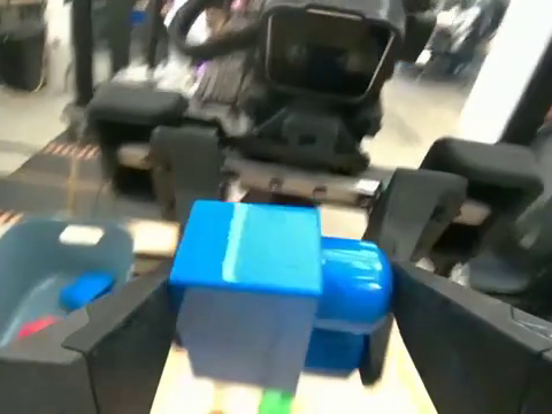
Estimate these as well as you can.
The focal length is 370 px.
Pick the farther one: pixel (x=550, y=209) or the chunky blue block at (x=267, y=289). pixel (x=550, y=209)
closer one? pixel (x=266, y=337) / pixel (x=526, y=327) pixel (x=526, y=327)
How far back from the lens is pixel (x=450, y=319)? 80 millimeters
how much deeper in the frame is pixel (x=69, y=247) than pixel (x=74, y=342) 532 millimeters
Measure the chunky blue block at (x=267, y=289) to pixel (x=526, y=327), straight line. 50 millimeters
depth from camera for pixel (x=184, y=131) 142 millimeters
